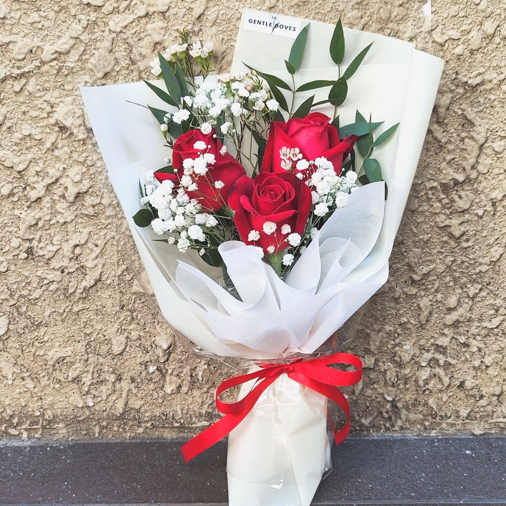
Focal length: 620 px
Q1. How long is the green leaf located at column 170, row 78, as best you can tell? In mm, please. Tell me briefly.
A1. Around 45 millimeters long.

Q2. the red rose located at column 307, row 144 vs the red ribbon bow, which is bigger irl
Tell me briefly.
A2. the red ribbon bow

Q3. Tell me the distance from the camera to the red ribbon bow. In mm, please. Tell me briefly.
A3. Maybe 518 millimeters.

